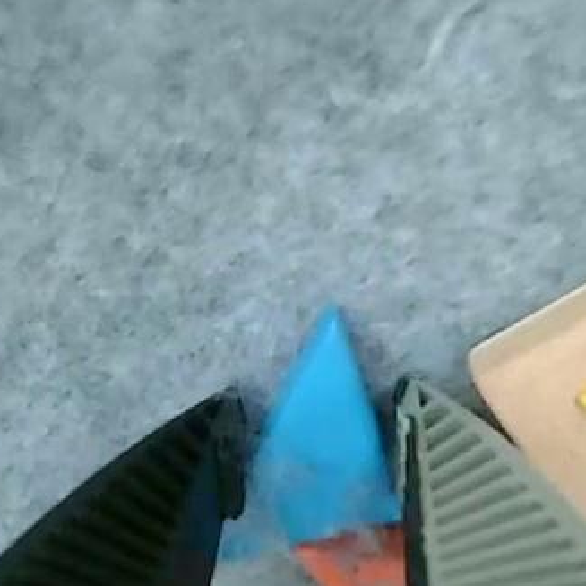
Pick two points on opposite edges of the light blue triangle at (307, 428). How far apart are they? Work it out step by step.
Physical span: about 1.7 cm
Opposite edges: (262, 440), (373, 411)
Span in the image = sqrt((373 - 262)^2 + (440 - 411)^2) = 115 px
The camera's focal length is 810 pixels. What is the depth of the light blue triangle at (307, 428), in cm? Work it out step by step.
Depth = focal length * physical span / span in the image = 810 * 1.7 / 115 = 12.0 cm
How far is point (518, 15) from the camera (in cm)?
9.9
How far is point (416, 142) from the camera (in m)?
0.10
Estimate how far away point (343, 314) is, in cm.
11.5
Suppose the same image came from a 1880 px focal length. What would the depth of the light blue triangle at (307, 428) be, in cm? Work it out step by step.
Depth = focal length * physical span / span in the image = 1880 * 1.7 / 115 = 27.8 cm
